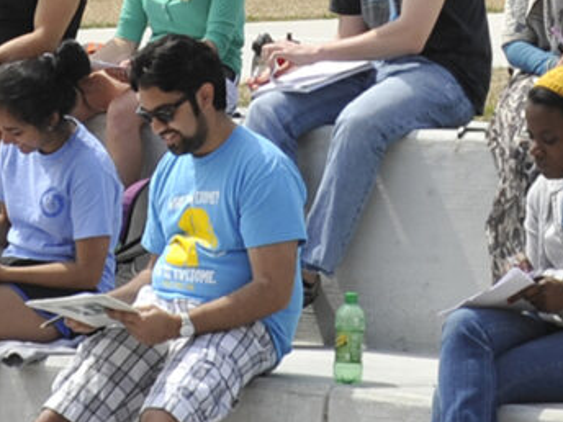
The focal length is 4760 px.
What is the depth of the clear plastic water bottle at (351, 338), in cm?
1443.0
